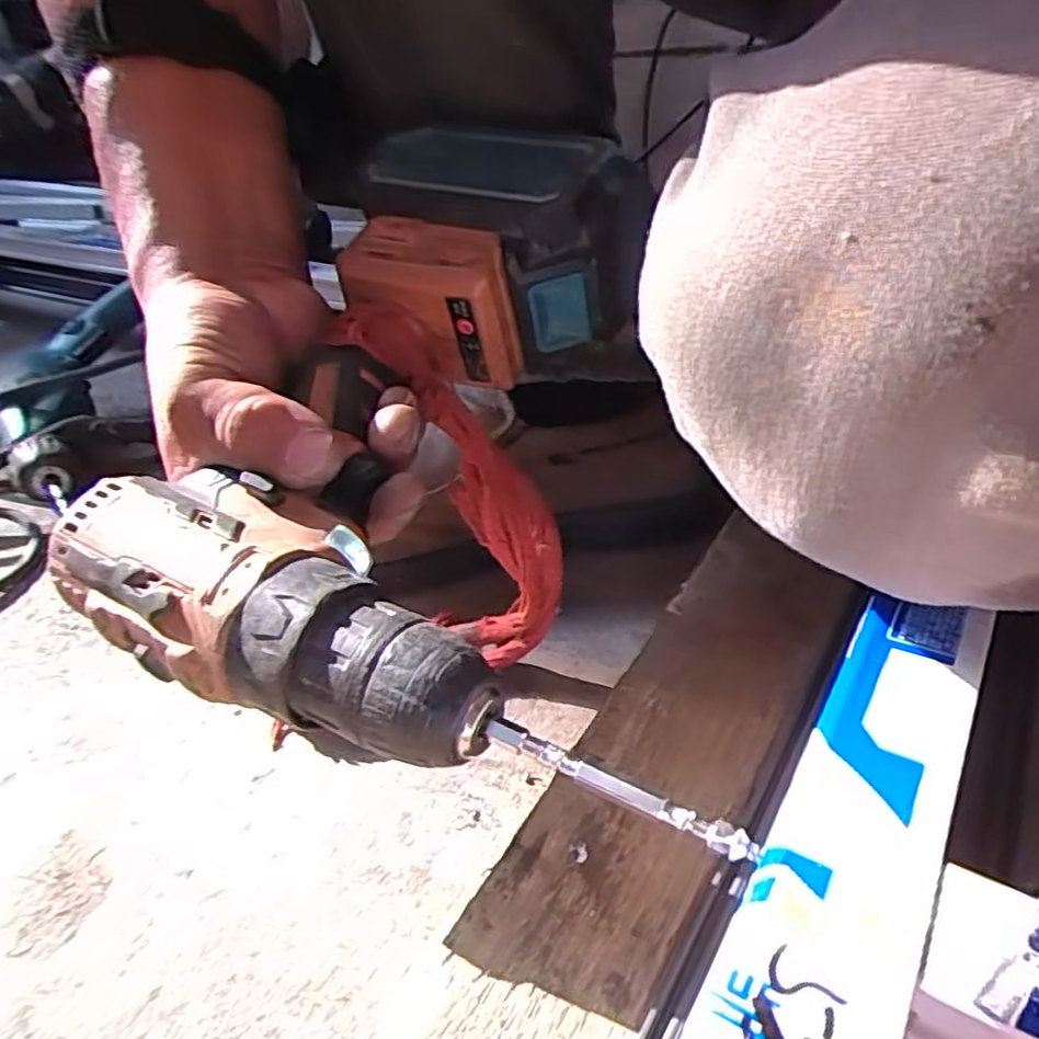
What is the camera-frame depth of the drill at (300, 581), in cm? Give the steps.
Edge pixels: (421, 128), (421, 769)
Physical span across the line of sight ≈ 22.0 cm
Apparent span = 769 - 128 = 641 px
Focal length ≈ 780 px
Distance from the camera = focal length * physical span / apparent span = 780 * 22.0 / 641 = 26.8 cm
